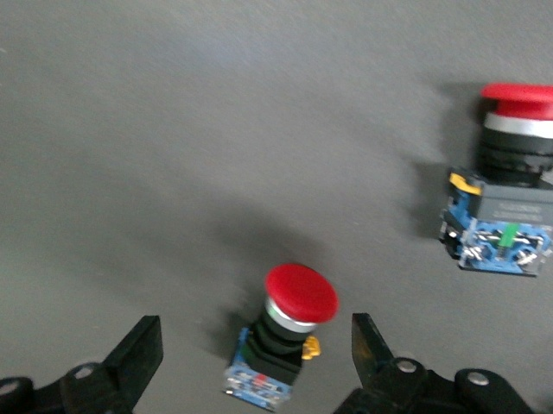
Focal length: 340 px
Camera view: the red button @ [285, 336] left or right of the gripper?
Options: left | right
right
